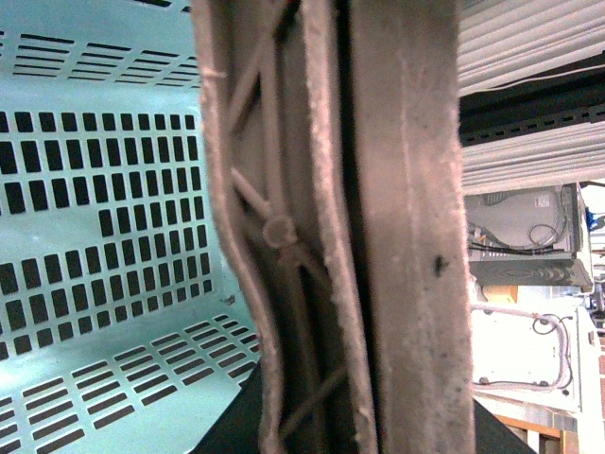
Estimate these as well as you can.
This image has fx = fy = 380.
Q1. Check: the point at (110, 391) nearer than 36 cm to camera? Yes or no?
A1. yes

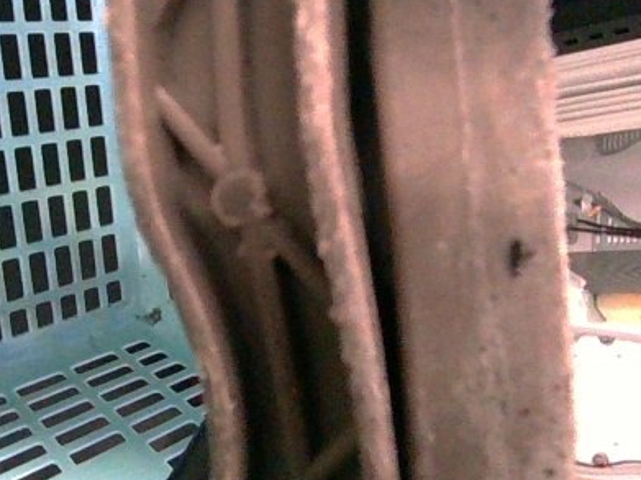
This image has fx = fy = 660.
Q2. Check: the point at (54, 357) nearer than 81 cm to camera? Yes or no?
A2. yes

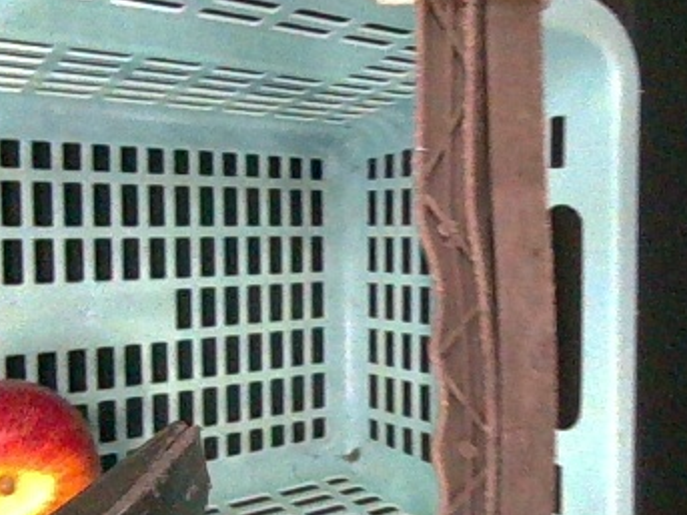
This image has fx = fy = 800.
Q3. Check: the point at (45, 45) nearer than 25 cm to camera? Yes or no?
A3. no

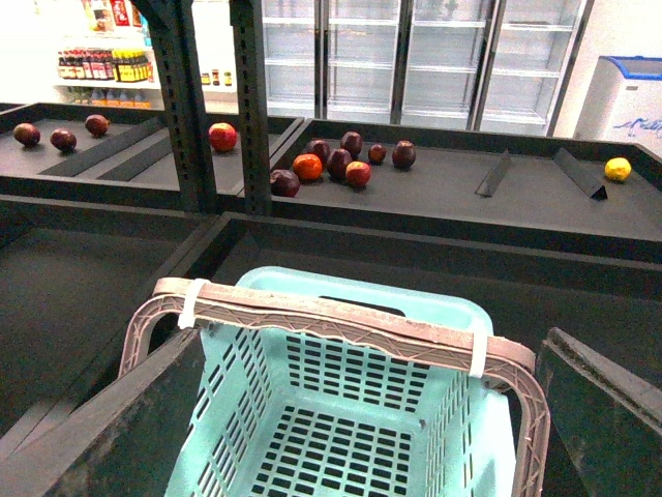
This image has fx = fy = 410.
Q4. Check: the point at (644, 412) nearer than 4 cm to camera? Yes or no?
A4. no

